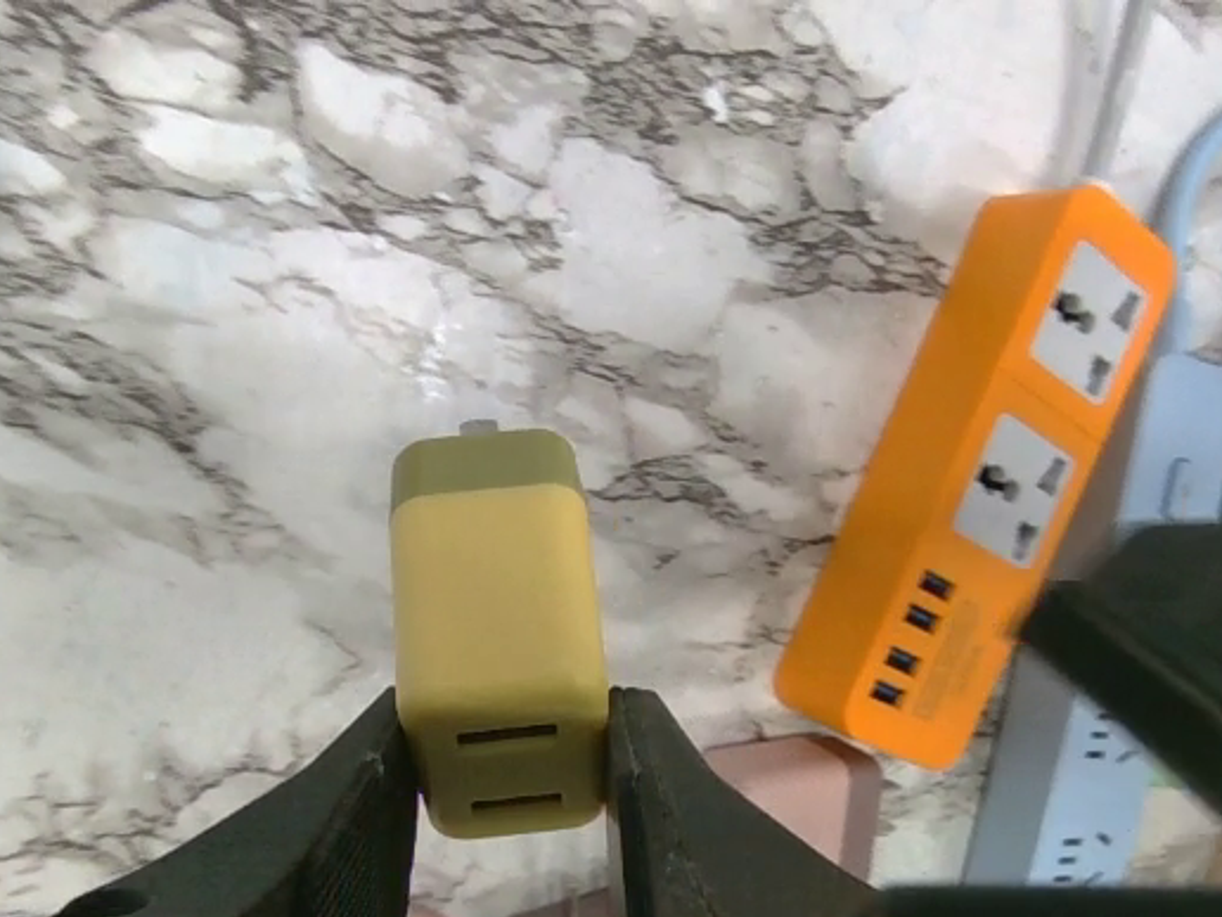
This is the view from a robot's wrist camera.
Suppose you tipped the photo onto its side so its top edge faced right. Which of the yellow plug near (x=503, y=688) or the orange power strip would sit nearer the right edge?
(1) the orange power strip
(2) the yellow plug
Answer: (1) the orange power strip
To centre the orange power strip, which direction would be counterproductive to pan, right or left?
(1) right
(2) left
Answer: (2) left
To push the yellow plug away from the orange power strip, should I put my hand on the right or left side of the yellow plug, as seen from the camera?
(1) left
(2) right
Answer: (2) right
Applying a synthetic depth-of-field filter focused right near the lens, which would lose less detail, the orange power strip or the yellow plug?
(1) the orange power strip
(2) the yellow plug
Answer: (2) the yellow plug
If fog creeps into the image from the top edge, which of the yellow plug or the orange power strip is swallowed first?
(1) the orange power strip
(2) the yellow plug
Answer: (1) the orange power strip
If only a small patch of counter is free, is the orange power strip the better one to put there rather than the yellow plug?
(1) yes
(2) no
Answer: (2) no
